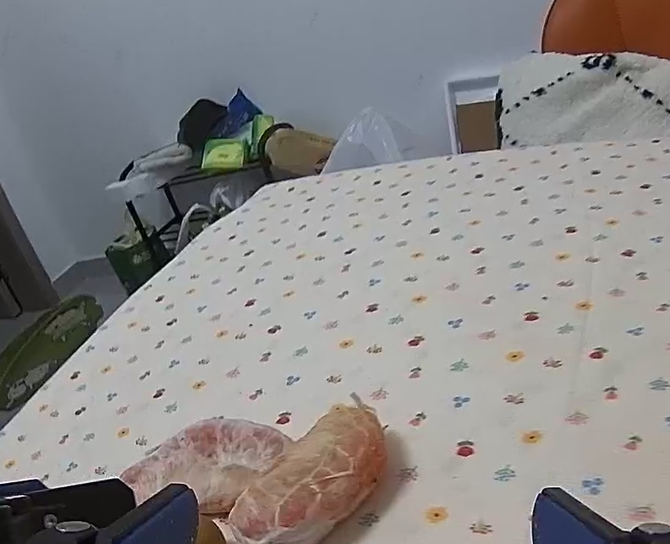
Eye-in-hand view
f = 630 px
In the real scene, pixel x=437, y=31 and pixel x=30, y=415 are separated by 156.0 cm, point to point.
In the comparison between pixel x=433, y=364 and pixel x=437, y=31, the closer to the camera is pixel x=433, y=364.
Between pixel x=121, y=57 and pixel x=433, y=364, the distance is 213.9 cm.
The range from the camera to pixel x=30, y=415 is 35.7 cm.
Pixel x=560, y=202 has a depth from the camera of 38.8 cm.
